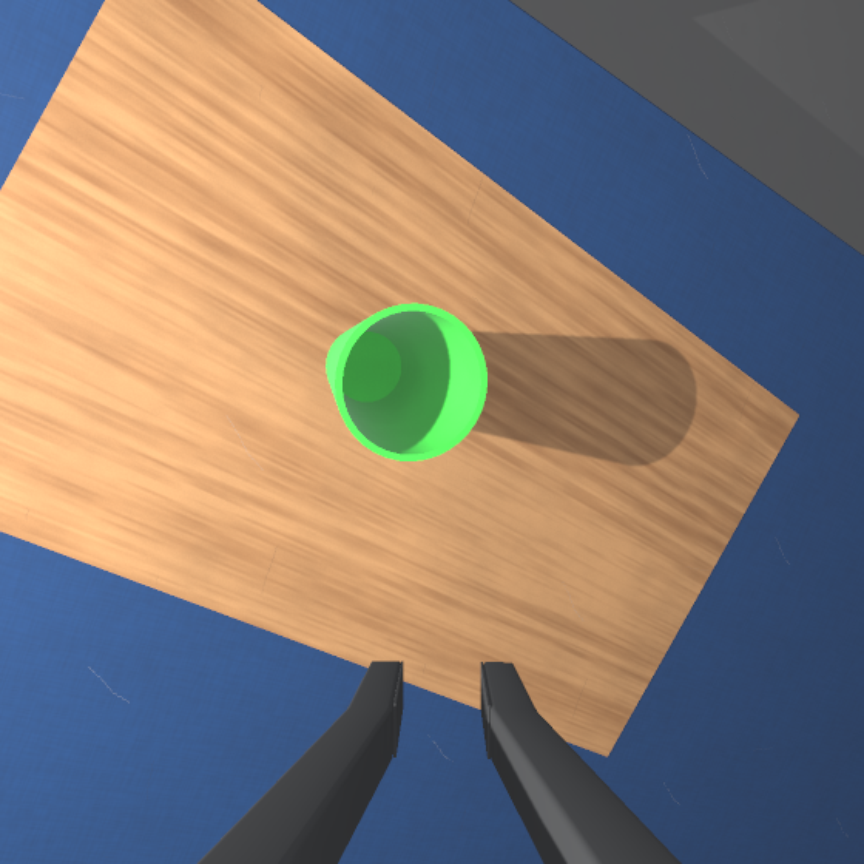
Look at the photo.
[INFO] EE-frame vertical error the cup at pixel column 408, row 381: 9 cm up
[INFO] three-part gripper move to the spot at pixel column 485, row 207: 3 cm right, then 20 cm up, then 21 cm forward
[INFO] the cup at pixel column 408, row 381 offset from gripper (L/R): 2 cm left
